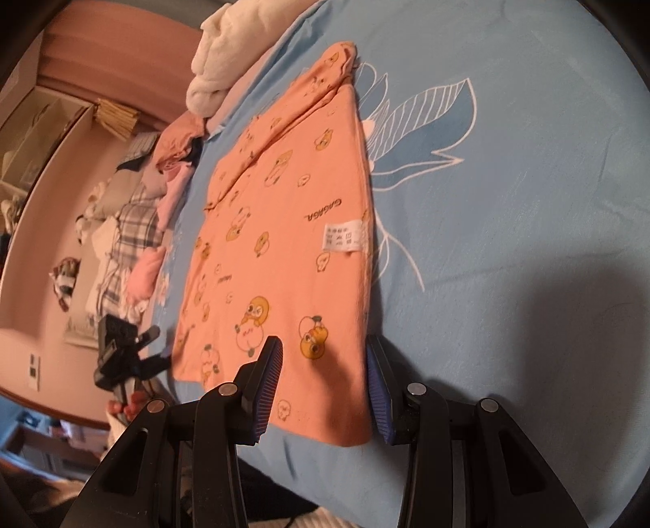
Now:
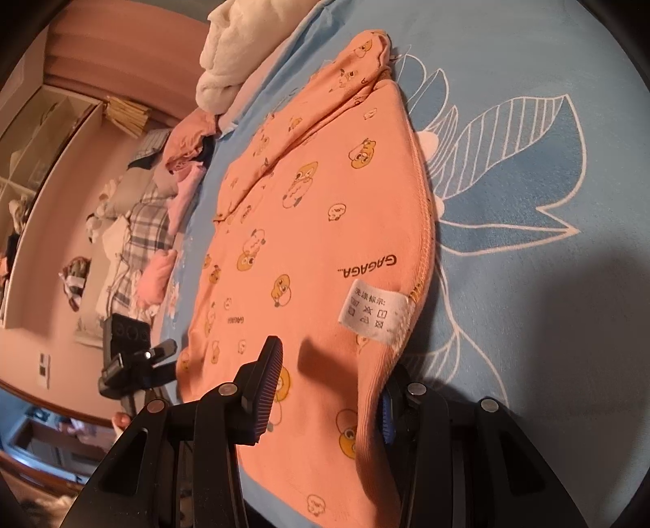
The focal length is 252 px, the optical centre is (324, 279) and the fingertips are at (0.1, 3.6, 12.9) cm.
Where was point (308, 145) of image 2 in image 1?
[285, 139]
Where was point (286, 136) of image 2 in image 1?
[268, 133]
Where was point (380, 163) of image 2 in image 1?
[335, 145]
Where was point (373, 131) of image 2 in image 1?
[332, 124]
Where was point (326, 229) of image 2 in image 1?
[296, 193]
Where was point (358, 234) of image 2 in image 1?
[317, 191]
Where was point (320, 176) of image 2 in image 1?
[293, 160]
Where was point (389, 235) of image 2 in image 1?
[337, 188]
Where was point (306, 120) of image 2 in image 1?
[284, 119]
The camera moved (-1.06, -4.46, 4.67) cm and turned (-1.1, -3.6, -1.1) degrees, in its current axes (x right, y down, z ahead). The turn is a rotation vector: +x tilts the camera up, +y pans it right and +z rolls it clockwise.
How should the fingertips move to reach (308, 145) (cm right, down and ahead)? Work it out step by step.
In image 1: (285, 139)
Lens distortion: too large to triangulate
Estimated depth ≈ 21.9 cm
Right of the camera ≈ -1.6 cm
Down from the camera ≈ -12.9 cm
Offset = (right, down, depth) − fingertips = (-1.6, -12.9, 21.9) − (0.1, 3.6, 12.9) = (-1.7, -16.5, 9.0) cm
Is that point where the fingertips would close? no
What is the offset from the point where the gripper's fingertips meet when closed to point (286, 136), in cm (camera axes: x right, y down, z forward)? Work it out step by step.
In image 1: (268, 133)
Lens distortion: too large to triangulate
Estimated depth ≈ 25.0 cm
Right of the camera ≈ -4.3 cm
Down from the camera ≈ -16.2 cm
Offset = (right, down, depth) − fingertips = (-4.3, -16.2, 25.0) − (0.1, 3.6, 12.9) = (-4.4, -19.8, 12.1) cm
Is that point where the fingertips would close? no
